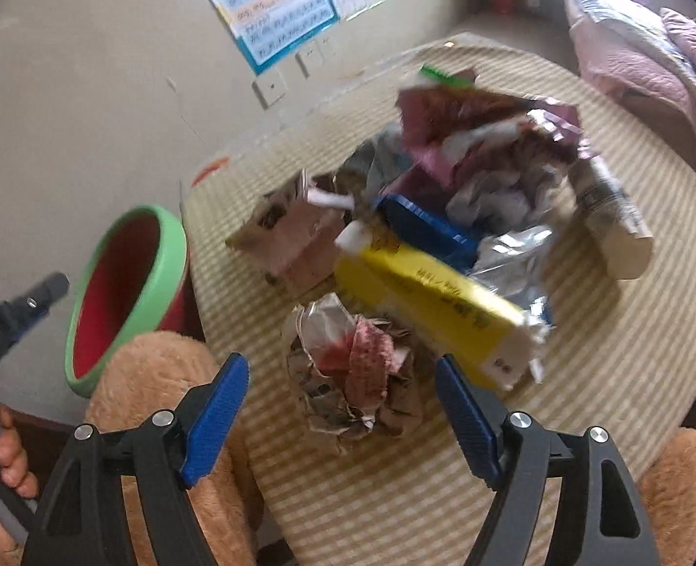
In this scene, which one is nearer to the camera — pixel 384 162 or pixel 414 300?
pixel 414 300

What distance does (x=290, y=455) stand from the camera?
0.573 ft

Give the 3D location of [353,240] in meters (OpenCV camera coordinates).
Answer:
(0.003, -0.022, 0.158)

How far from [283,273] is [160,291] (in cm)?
12.6

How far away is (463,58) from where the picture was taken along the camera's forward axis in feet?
1.017

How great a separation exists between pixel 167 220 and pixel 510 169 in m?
0.318

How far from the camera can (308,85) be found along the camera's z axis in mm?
744

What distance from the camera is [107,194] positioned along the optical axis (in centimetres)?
43.9

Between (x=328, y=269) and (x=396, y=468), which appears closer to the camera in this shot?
(x=396, y=468)

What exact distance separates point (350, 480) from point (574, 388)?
0.497ft

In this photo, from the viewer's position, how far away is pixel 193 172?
361 mm

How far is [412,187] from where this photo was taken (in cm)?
18.3

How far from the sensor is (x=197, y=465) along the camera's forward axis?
62 millimetres

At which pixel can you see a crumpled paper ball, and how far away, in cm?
(356, 373), 13.1 cm

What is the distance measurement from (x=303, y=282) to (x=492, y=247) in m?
0.130

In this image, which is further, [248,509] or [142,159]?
[142,159]

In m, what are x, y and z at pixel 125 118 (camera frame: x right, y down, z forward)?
(-0.430, -0.321, 0.400)

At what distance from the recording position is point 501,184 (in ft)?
0.485
